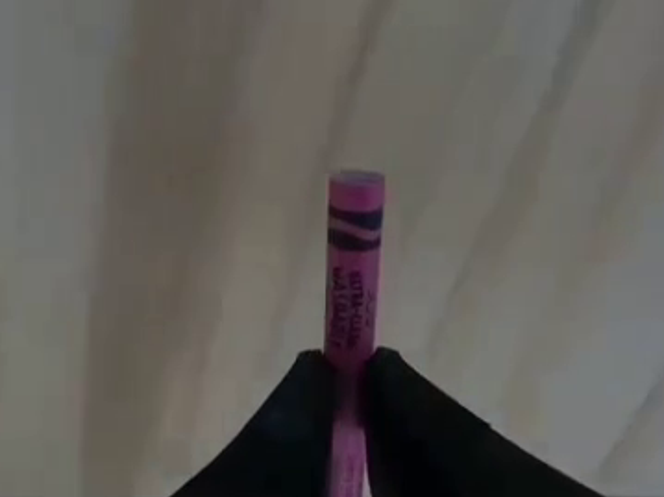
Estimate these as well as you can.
Tell the distance of the fingers tips to the pink-purple crayon near (x=352, y=270). I need it in millimeters. Tell me briefly.

Around 25 mm to the pink-purple crayon near (x=352, y=270).

